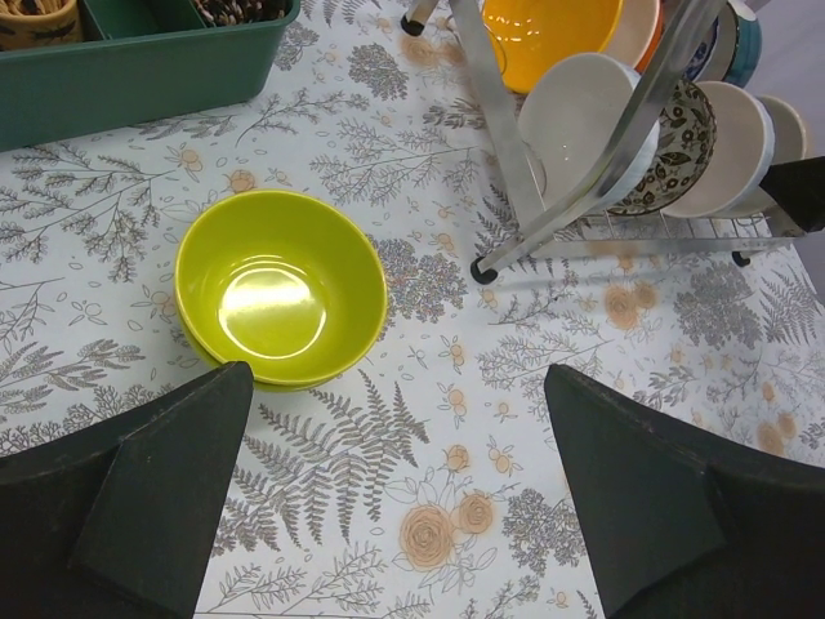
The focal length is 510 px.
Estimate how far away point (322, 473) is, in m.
0.320
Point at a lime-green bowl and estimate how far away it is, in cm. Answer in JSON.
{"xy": [281, 289], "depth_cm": 31.1}
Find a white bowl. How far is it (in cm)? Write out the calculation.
Location: (743, 151)
Endpoints: (709, 214), (743, 90)
Size in the image = √((743 − 709)² + (214 − 90)²) = 129 px
Actual size ≈ 10.2 cm
Distance = focal length × actual size / size in the image = 510 × 10.2 / 129 = 40.3 cm
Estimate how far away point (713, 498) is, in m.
0.070
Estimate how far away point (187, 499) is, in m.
0.107
